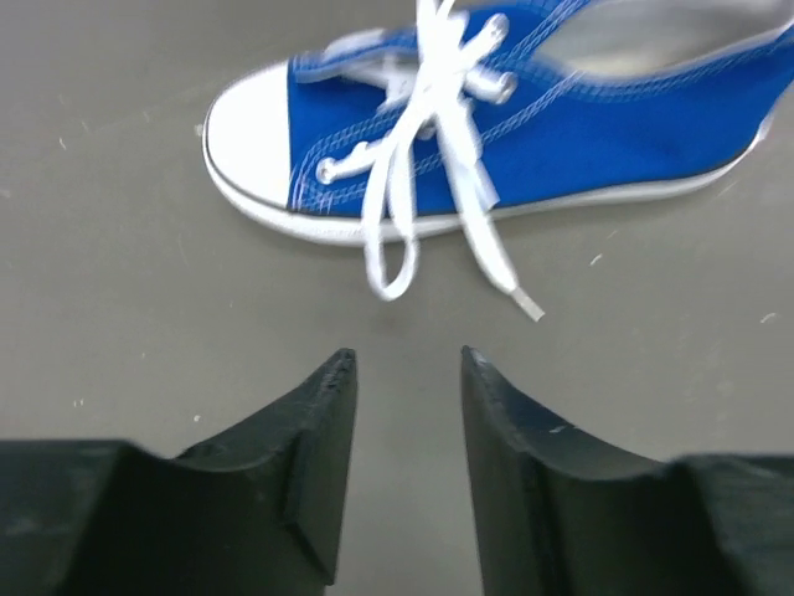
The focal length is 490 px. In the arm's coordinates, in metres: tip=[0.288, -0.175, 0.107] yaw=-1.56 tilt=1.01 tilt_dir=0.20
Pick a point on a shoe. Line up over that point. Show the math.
Shoe: pixel (475, 117)
Going straight down, the gripper lands at: (465, 358)
Gap right in the image ≈ 0.015 m
Gap up in the image ≈ 0.099 m
Image right, in the arm's axes = (cos(yaw), sin(yaw)) = (cos(-1.56), sin(-1.56)) = (0.011, -1.000)
Image up, in the arm's axes = (-sin(yaw), cos(yaw)) = (1.000, 0.011)
Move = gap right × image right + gap up × image up = 0.015 × (0.011, -1.000) + 0.099 × (1.000, 0.011) = (0.099, -0.014) m
New position = tip + move = (0.288, -0.175) + (0.099, -0.014) = (0.387, -0.189) m
Distance to move = √(0.099² + (-0.014)²) = 0.100 m
Lined up before the move (within 0.02 m)? 0.100 ≥ 0.02, so no
